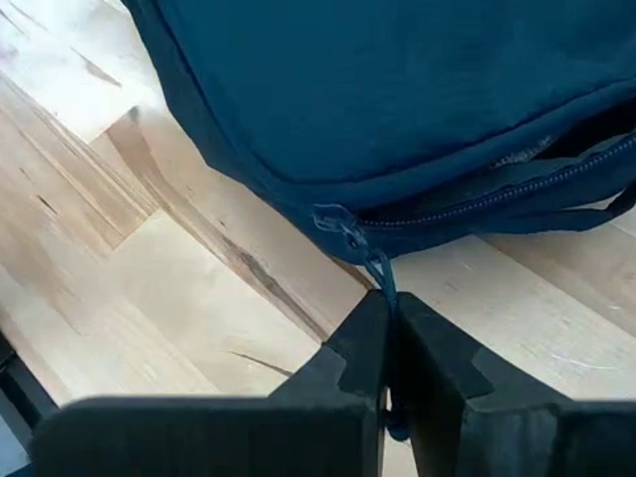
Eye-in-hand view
pixel 243,370 or pixel 578,383 in front = pixel 578,383
sensor-to-pixel 110,237 distance (centimeters) = 24.1
pixel 41,53 depth (centimeters) = 31.7
farther of pixel 455,314 and pixel 457,355 = pixel 455,314
3D distance between pixel 578,383 and pixel 455,314 (centimeters) = 5.7
pixel 207,333 camera distance (centimeters) = 20.9
